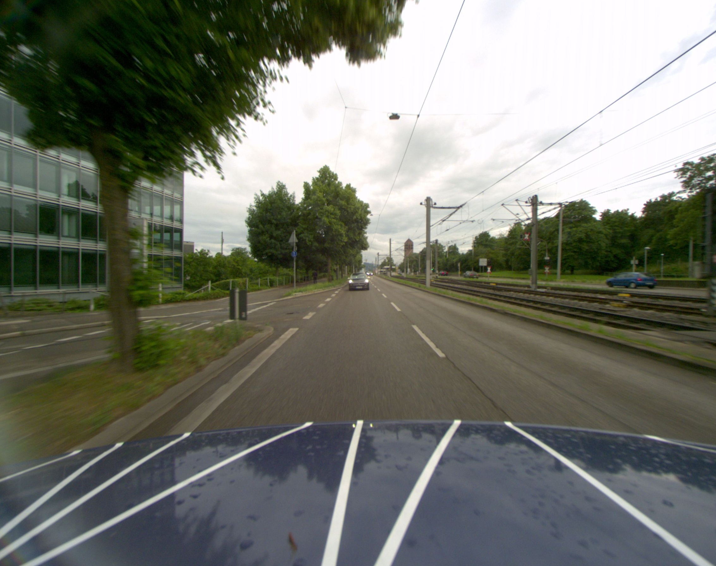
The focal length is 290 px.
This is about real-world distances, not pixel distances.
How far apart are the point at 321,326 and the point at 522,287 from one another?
24.7 metres

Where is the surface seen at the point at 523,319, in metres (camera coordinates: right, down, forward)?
(4.95, 1.08, 8.62)

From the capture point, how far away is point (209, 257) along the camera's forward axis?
2409 inches

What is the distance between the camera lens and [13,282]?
69.8 ft

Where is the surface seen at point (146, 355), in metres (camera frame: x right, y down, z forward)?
(-2.96, 1.01, 4.09)

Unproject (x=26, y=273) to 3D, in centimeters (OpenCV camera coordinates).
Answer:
(-2599, -74, 2276)

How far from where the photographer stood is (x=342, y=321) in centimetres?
960

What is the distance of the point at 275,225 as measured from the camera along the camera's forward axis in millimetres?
32195

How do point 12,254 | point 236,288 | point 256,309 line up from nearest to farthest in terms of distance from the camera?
point 256,309
point 236,288
point 12,254

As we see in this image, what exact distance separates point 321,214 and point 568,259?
5125 centimetres

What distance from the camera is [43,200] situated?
74.8ft

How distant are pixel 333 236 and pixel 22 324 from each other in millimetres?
25072

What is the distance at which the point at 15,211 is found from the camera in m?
21.1

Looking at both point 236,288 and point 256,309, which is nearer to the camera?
point 256,309

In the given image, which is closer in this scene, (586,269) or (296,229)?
(296,229)

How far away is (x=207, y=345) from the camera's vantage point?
5992 mm

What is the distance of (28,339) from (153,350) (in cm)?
749

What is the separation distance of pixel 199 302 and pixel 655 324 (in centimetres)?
1886

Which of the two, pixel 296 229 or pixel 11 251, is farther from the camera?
pixel 296 229

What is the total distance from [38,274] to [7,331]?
65.9 ft

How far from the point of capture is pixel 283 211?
3268 centimetres

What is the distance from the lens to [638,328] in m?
8.70

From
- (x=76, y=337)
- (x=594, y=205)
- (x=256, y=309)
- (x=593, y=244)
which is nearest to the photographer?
(x=76, y=337)
